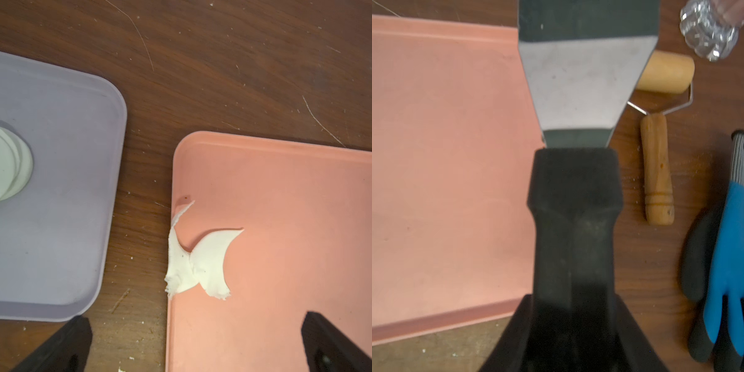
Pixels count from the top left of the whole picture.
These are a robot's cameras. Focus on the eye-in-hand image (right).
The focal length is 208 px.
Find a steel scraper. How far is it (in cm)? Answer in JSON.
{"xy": [584, 81], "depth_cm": 6.1}
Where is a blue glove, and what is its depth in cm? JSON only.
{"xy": [737, 258], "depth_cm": 24.9}
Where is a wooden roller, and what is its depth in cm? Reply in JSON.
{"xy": [657, 168], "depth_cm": 24.5}
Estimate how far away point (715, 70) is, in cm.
34.0
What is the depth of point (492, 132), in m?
0.23
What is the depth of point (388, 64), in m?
0.22
